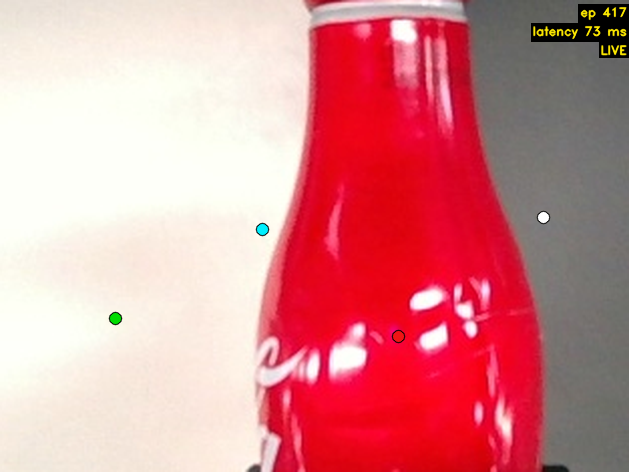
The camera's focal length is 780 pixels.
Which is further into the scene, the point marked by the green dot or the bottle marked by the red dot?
The point marked by the green dot.
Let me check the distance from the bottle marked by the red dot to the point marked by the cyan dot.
216 mm.
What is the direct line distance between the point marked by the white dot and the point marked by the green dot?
186 mm.
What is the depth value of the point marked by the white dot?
310 mm.
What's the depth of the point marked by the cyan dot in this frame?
329 mm.
